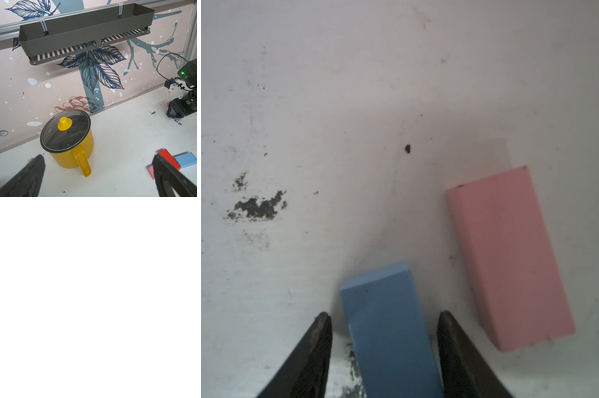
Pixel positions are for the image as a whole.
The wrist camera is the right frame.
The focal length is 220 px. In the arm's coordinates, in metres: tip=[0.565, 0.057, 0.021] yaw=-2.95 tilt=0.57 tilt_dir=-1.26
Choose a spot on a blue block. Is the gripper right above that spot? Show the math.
Blue block: at (388, 327)
Going straight down, the gripper lands at: (385, 323)
Error right in the image ≈ 0.002 m
Error up in the image ≈ 0.004 m
Image right, in the arm's axes = (cos(yaw), sin(yaw)) = (cos(-2.95), sin(-2.95)) = (-0.982, -0.190)
Image up, in the arm's axes = (-sin(yaw), cos(yaw)) = (0.190, -0.982)
Move = error right × image right + error up × image up = 0.002 × (-0.982, -0.190) + 0.004 × (0.190, -0.982) = (-0.001, -0.004) m
Goal = tip + move = (0.565, 0.057) + (-0.001, -0.004) = (0.564, 0.053) m
Distance to move = √((-0.001)² + (-0.004)²) = 0.004 m
Lined up (within 0.02 m)? 0.004 < 0.02, so yes
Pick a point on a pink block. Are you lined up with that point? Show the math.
Pink block: at (509, 255)
Going straight down, the gripper lands at: (385, 323)
Error right in the image ≈ 0.047 m
Error up in the image ≈ 0.029 m
Image right, in the arm's axes = (cos(yaw), sin(yaw)) = (cos(-2.95), sin(-2.95)) = (-0.982, -0.190)
Image up, in the arm's axes = (-sin(yaw), cos(yaw)) = (0.190, -0.982)
Move = error right × image right + error up × image up = 0.047 × (-0.982, -0.190) + 0.029 × (0.190, -0.982) = (-0.041, -0.037) m
Goal = tip + move = (0.565, 0.057) + (-0.041, -0.037) = (0.524, 0.020) m
Distance to move = √((-0.041)² + (-0.037)²) = 0.055 m
Lined up (within 0.02 m)? 0.055 ≥ 0.02, so no
